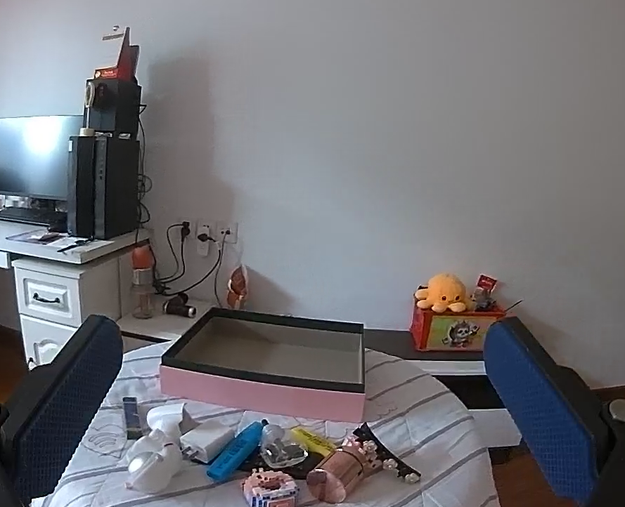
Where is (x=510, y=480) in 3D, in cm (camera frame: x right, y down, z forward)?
(70.7, 84.0, 129.3)

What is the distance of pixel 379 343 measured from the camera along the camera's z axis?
5.239ft

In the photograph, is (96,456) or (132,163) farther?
(132,163)

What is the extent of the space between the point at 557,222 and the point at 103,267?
175.2 cm

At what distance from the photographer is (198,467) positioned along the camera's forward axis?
16.68 inches

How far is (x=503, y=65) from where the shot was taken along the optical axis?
1521mm

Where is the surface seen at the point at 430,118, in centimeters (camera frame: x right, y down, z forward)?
(46.2, -51.4, 158.0)

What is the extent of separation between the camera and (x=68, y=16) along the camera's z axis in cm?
159.1

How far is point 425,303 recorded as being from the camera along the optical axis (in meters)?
1.527

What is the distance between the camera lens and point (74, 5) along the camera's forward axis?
1581 mm

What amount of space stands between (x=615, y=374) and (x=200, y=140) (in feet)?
7.311

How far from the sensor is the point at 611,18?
1.431 meters

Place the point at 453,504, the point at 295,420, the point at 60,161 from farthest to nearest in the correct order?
the point at 60,161 → the point at 295,420 → the point at 453,504

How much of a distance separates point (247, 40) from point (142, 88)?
19.39 inches

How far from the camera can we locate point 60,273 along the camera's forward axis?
120.5cm

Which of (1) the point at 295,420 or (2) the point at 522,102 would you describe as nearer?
(1) the point at 295,420

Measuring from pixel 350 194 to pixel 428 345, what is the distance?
0.640 m

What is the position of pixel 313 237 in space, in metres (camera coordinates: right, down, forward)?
(0.005, -0.061, 1.684)

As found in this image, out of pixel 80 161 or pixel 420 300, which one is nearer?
pixel 80 161

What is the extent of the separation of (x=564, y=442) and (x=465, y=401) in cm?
148.0

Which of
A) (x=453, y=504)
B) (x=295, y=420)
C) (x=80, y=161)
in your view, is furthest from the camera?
(x=80, y=161)

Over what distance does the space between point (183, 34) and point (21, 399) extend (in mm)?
1838

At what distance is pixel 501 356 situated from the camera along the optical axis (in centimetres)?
10.1
